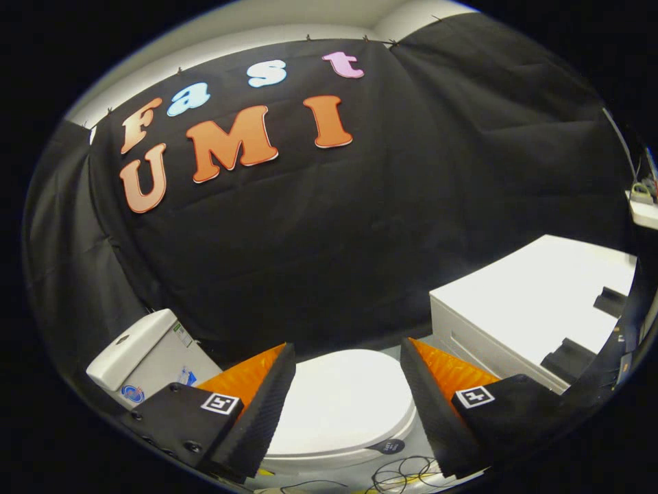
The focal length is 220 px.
Input: How far from the camera would you say the point at <264, 104> is?
Output: 83.1 centimetres.
Input: Which of these is closer to the viewer: the point at <397, 274> or the point at <219, 193>?
Output: The point at <219, 193>.
Input: distance camera the point at <280, 321>
Output: 104.9 centimetres.
Input: distance camera the point at <391, 212>
Output: 101.9 centimetres.
Input: Find the distance between the point at <436, 124> and the camera.
Output: 97.1 centimetres.
Input: depth of the point at <403, 333>
Output: 117.5 centimetres.
Input: how far is the point at <403, 333> from the point at <397, 274> in real life
Output: 44.3 centimetres.
